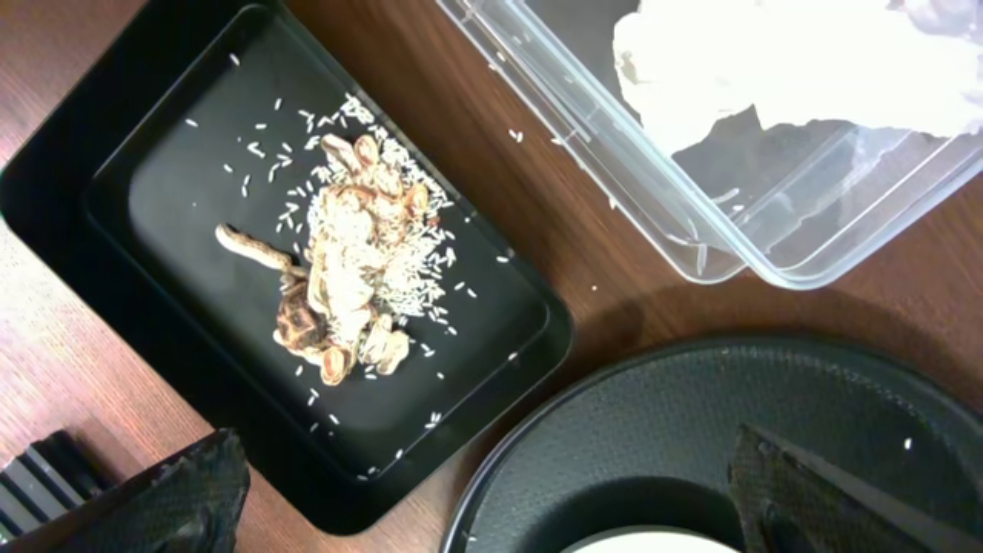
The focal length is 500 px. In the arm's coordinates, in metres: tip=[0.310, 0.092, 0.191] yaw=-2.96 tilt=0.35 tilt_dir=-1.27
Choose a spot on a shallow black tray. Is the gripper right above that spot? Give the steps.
Shallow black tray: pixel (169, 169)
Going straight down, the gripper lands at: (505, 298)
Error right in the picture ≈ -0.198 m
Error up in the picture ≈ 0.072 m
Picture right, in the arm's axes = (cos(yaw), sin(yaw)) = (cos(-2.96), sin(-2.96)) = (-0.984, -0.181)
Picture up, in the arm's axes = (-sin(yaw), cos(yaw)) = (0.181, -0.984)
Move = error right * picture right + error up * picture up = -0.198 * (-0.984, -0.181) + 0.072 * (0.181, -0.984) = (0.208, -0.035) m
Goal = tip + move = (0.310, 0.092) + (0.208, -0.035) = (0.518, 0.057) m
Distance to move = sqrt(0.208^2 + (-0.035)^2) = 0.211 m
Lined up (within 0.02 m)? 0.211 >= 0.02, so no
